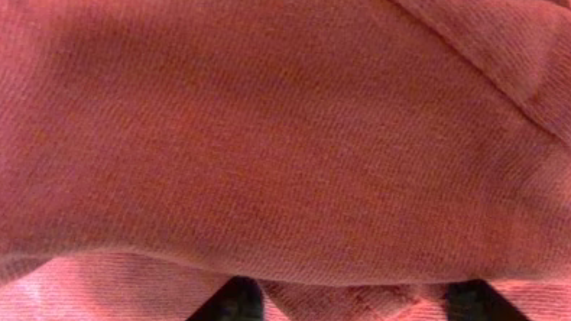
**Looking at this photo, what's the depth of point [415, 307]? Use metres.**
0.10

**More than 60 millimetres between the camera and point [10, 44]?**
yep

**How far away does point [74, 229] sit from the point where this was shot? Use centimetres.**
9

